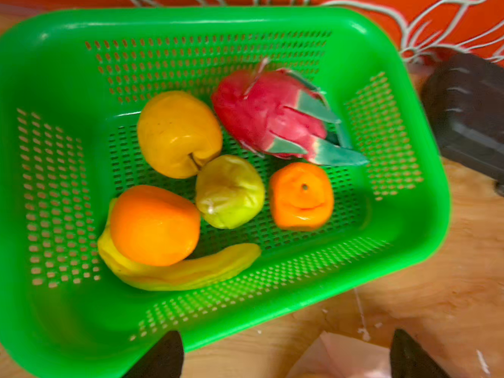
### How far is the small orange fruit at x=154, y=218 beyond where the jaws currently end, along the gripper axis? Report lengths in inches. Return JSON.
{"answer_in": 5}

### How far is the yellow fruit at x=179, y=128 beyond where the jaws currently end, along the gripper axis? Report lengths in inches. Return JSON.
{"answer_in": 7}

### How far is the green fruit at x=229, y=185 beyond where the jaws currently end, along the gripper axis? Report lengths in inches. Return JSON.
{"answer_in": 6}

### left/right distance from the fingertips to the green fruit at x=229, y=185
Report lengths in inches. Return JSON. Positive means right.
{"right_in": -2}

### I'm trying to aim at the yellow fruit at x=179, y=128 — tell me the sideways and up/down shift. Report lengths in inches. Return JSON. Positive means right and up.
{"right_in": -4, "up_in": 1}

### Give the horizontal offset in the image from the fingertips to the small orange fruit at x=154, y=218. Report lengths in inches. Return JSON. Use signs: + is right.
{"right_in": -4}

